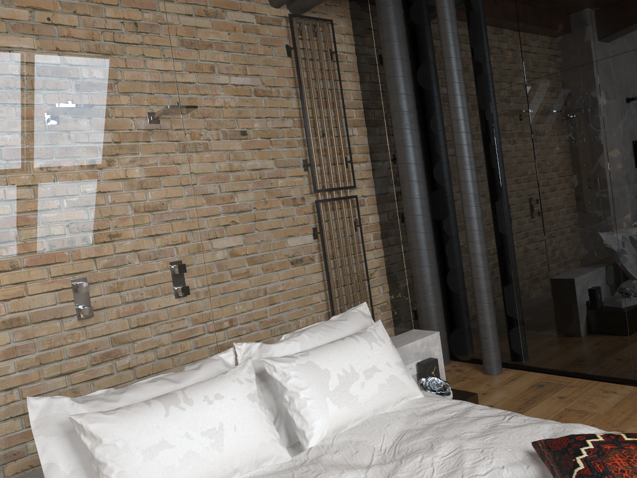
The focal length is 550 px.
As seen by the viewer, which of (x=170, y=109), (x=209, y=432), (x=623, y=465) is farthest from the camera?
(x=170, y=109)

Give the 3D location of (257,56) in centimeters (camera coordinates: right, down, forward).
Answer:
(-33, -97, 293)

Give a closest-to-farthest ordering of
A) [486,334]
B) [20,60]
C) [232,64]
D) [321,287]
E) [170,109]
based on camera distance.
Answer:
[20,60], [170,109], [232,64], [321,287], [486,334]

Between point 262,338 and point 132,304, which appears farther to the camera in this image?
point 262,338

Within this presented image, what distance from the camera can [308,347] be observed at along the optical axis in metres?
2.59

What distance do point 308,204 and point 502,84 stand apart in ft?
5.79

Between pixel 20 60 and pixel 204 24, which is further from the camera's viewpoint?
pixel 204 24

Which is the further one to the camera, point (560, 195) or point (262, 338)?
point (560, 195)

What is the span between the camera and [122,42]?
2.47m

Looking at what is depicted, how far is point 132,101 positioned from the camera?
248cm

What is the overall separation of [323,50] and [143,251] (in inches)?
63.1

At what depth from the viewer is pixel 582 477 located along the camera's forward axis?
1.52 metres

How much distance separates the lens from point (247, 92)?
9.44 ft

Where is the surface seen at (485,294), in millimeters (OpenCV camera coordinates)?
(1187, 396, 3922)

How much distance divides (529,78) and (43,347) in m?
3.28

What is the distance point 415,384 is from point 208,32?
2.00 metres

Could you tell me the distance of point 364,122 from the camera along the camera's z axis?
3.41 meters

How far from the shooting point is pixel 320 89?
10.5ft

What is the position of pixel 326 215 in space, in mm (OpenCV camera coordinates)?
(48, -134, 3175)

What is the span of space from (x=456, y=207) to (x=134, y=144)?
8.59 ft

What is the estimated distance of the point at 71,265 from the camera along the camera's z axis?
2.29 m

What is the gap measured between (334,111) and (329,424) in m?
1.81

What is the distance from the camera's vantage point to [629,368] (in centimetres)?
345
